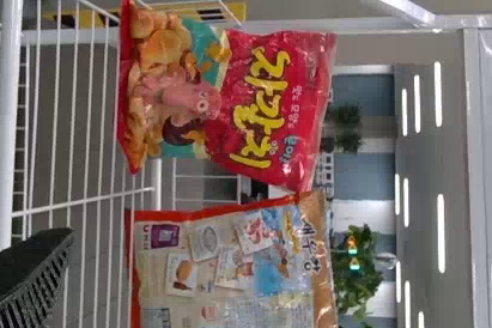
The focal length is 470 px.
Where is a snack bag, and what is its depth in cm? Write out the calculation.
Position in the image: (211, 303)
Endpoints: (134, 295), (331, 277)
Apparent span = sqrt((331 - 134)^2 + (295 - 277)^2) = 198 px
Real span ≈ 19.7 cm
Depth = focal length * real span / apparent span = 470 * 19.7 / 198 = 46.8 cm
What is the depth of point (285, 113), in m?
0.469
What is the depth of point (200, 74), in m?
0.452
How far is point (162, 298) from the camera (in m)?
0.456
